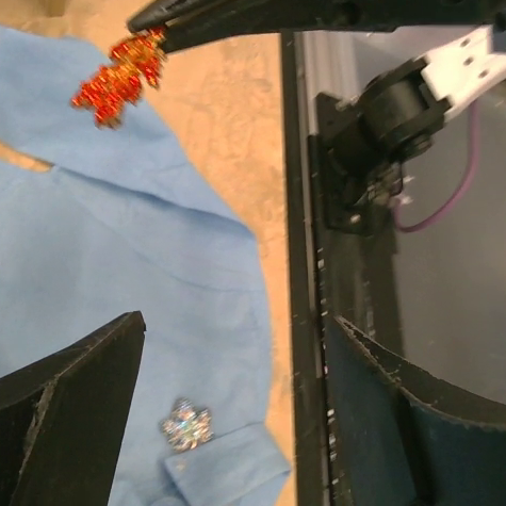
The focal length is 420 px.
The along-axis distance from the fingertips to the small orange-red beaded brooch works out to 6.1 centimeters.
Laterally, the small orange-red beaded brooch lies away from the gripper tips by 3.1 centimeters to the left.
